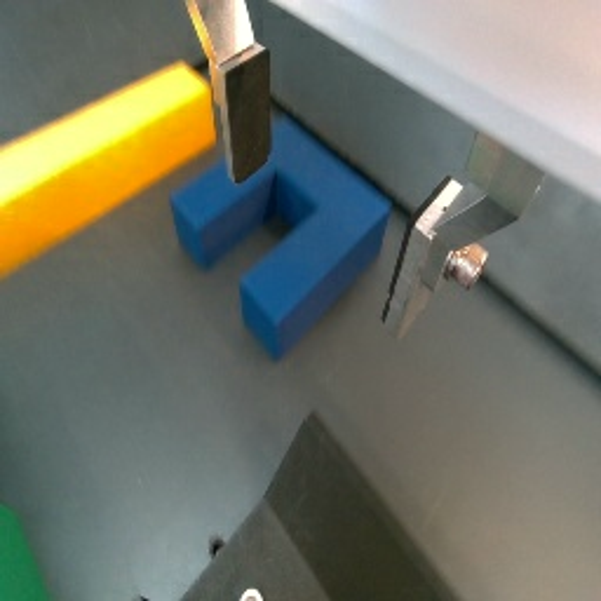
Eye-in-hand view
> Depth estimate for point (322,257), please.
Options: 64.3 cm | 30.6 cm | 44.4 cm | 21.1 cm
21.1 cm
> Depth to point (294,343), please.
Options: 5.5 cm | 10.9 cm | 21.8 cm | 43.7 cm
21.8 cm
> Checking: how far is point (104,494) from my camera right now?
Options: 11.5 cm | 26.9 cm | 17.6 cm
17.6 cm
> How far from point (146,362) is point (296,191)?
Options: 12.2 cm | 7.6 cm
12.2 cm
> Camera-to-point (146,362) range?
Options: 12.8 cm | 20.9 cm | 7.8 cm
20.9 cm
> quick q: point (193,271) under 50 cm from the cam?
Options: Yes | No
Yes
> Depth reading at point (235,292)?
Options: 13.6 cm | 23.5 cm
23.5 cm
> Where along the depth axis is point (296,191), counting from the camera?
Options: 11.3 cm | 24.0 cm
24.0 cm
